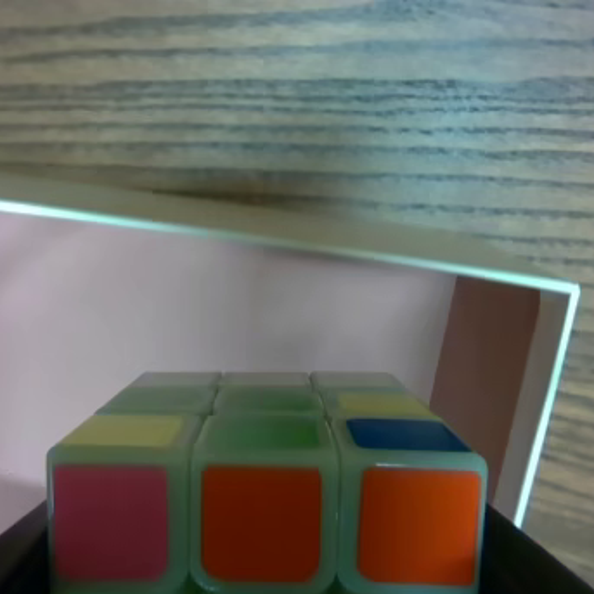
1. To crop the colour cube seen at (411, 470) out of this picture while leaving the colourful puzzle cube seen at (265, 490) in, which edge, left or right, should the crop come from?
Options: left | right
right
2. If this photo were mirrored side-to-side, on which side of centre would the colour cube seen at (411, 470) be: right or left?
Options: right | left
left
